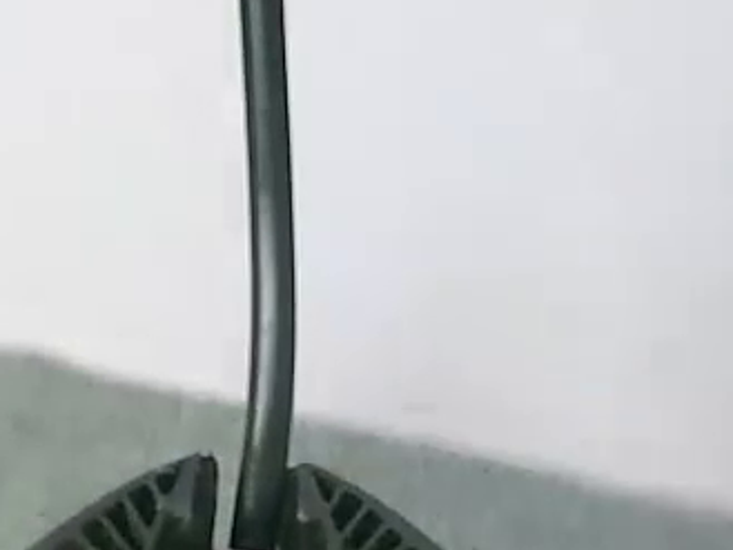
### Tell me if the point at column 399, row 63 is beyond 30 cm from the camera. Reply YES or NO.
YES

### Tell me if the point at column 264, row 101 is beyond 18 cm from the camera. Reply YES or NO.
NO

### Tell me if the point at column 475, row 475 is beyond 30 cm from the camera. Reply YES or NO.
YES

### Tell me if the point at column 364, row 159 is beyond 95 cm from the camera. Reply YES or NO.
NO

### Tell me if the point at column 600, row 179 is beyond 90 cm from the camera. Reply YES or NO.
NO

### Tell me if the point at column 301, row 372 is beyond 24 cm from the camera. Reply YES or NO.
YES

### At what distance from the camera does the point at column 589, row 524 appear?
About 50.6 cm

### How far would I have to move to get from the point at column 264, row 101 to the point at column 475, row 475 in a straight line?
About 43.5 cm

